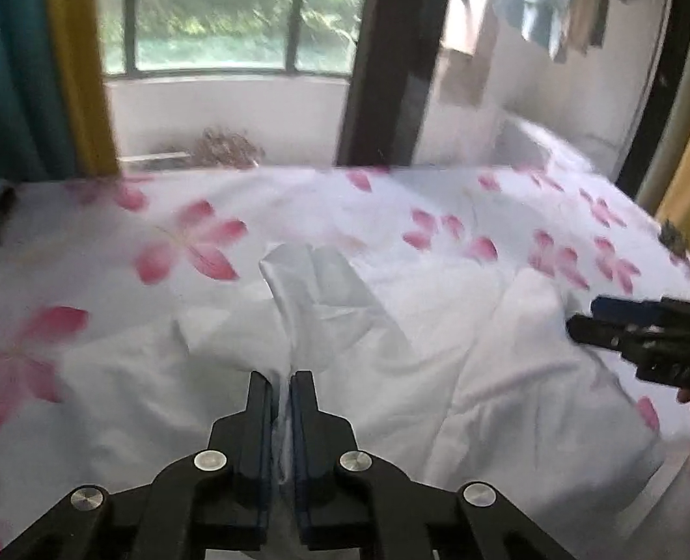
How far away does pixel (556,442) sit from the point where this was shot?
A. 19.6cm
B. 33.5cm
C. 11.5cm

A

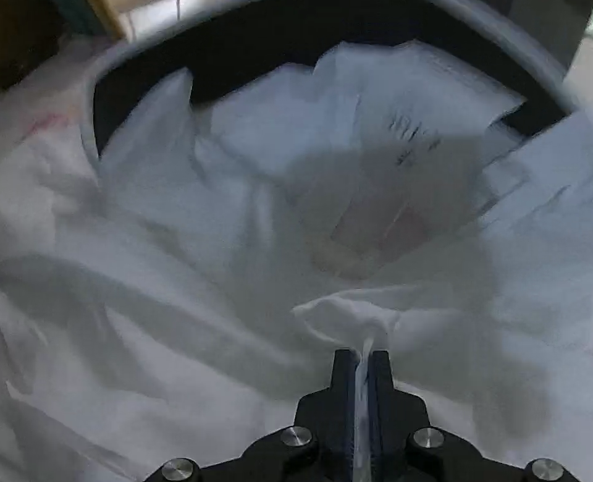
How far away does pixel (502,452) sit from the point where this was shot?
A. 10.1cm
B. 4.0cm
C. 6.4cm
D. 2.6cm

A

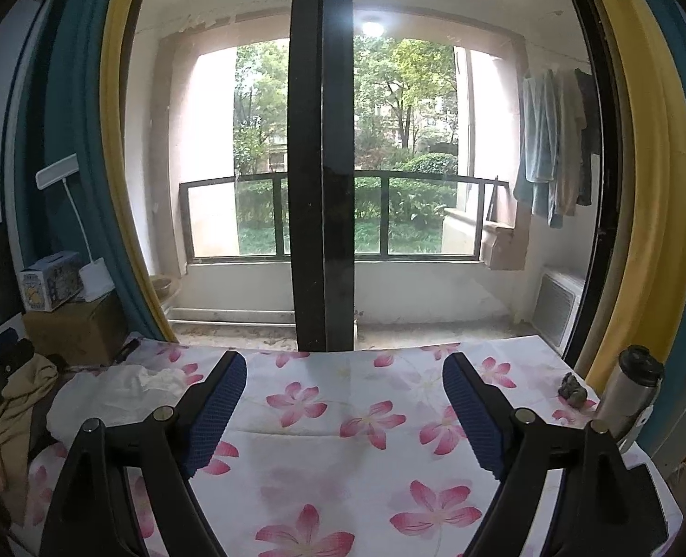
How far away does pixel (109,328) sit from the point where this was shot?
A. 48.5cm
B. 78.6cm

A

